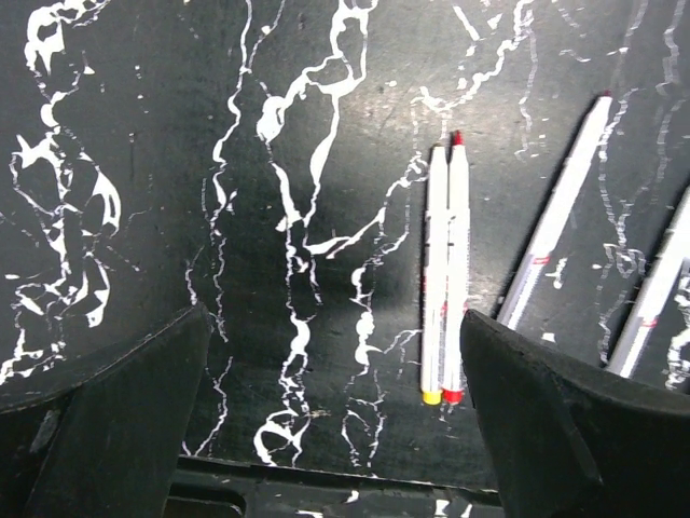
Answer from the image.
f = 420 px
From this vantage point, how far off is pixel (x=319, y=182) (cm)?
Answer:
20.2
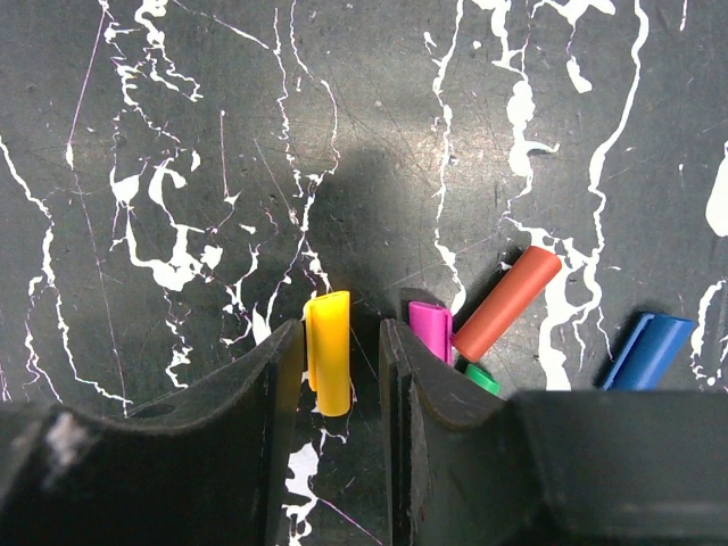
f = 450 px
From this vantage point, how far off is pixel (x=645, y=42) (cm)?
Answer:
13.6
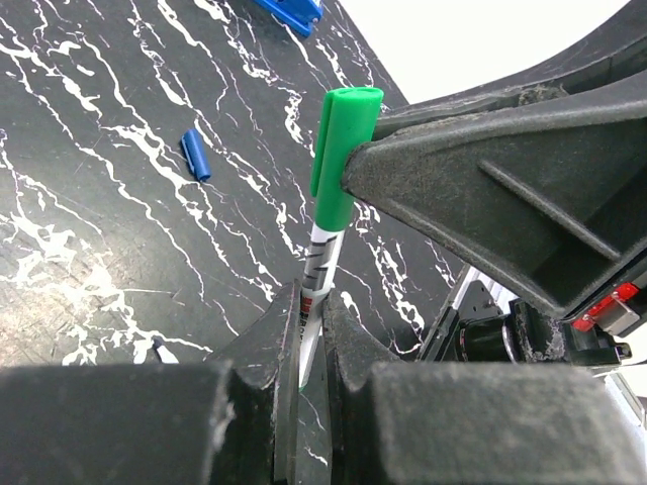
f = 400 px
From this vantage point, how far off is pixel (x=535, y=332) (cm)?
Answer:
36.5
